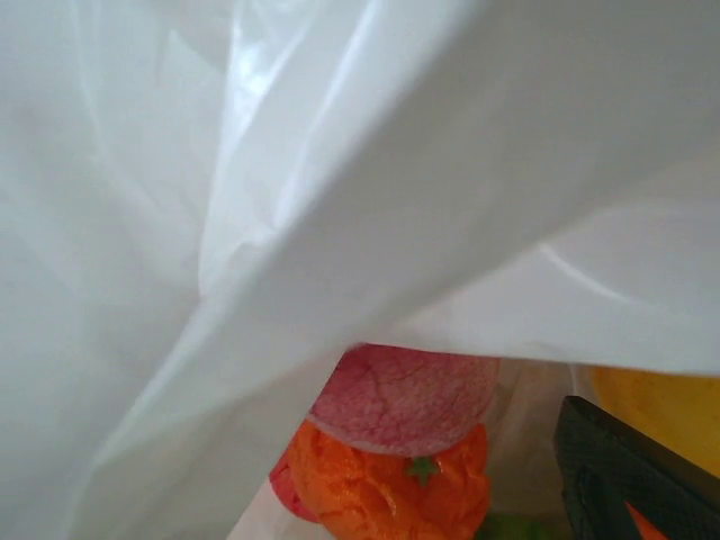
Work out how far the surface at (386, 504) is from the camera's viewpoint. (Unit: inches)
4.8 inches.

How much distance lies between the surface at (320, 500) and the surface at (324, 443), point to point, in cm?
1.6 centimeters.

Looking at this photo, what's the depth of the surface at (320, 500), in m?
0.127 meters.

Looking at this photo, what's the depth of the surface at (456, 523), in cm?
12.6 centimeters.

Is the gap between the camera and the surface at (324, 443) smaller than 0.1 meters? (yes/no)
No.

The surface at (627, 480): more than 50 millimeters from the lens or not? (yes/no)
Yes.

